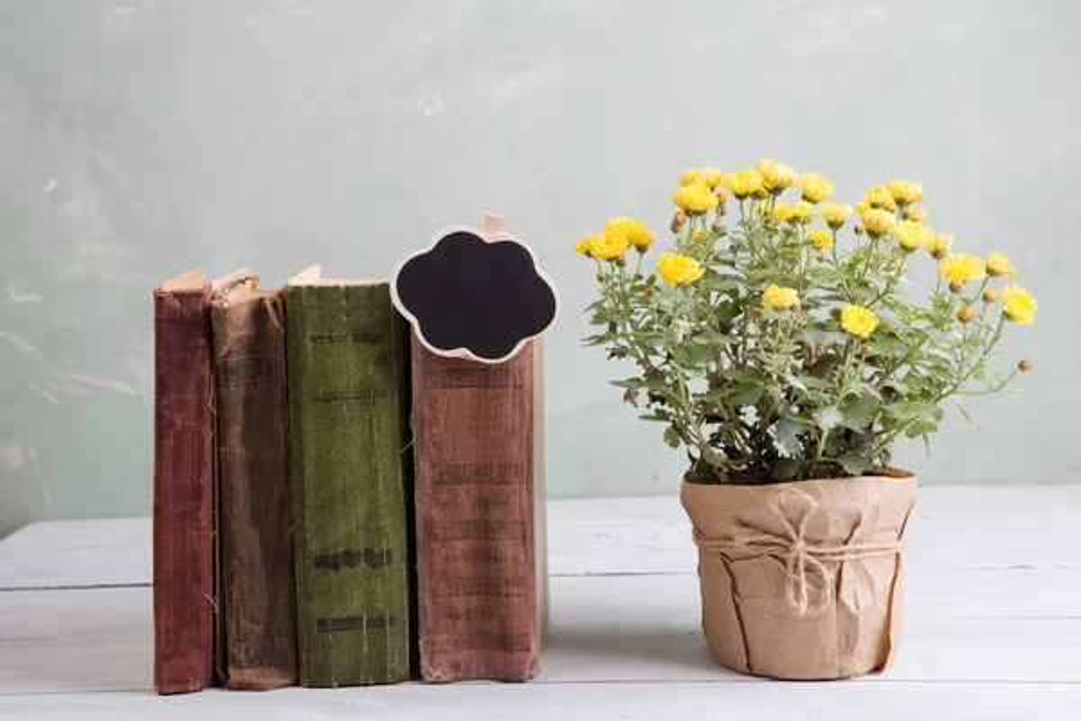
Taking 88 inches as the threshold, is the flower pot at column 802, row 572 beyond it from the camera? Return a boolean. false
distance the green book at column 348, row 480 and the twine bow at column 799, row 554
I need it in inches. about 8.9 inches
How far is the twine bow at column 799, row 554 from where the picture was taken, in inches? about 37.0 inches
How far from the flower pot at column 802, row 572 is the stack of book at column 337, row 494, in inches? about 9.2 inches
